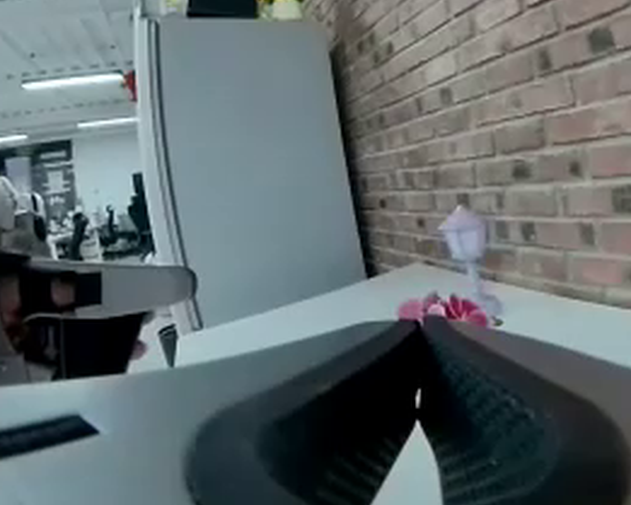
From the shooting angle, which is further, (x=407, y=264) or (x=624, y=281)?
(x=407, y=264)

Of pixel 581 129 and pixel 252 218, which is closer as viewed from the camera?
pixel 581 129

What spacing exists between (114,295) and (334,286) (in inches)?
36.99

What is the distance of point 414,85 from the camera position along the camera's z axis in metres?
0.774

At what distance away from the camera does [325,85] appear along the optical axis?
1042mm

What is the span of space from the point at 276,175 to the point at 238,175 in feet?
0.348

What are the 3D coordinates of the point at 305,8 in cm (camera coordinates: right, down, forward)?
(-9.2, -98.4, 130.9)

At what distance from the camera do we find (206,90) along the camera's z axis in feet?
3.068

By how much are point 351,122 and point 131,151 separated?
169.18 inches

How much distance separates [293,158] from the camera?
1044 millimetres

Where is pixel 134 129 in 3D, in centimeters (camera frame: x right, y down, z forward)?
(-238.6, -142.5, 453.9)

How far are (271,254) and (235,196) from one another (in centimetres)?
18.5

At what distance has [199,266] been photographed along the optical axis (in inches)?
39.31

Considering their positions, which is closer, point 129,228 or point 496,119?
point 496,119

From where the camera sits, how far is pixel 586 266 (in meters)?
0.491

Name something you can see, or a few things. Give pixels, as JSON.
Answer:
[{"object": "flowers", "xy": [441, 308]}]

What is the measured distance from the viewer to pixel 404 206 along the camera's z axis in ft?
3.193

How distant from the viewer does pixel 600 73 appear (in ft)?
1.163
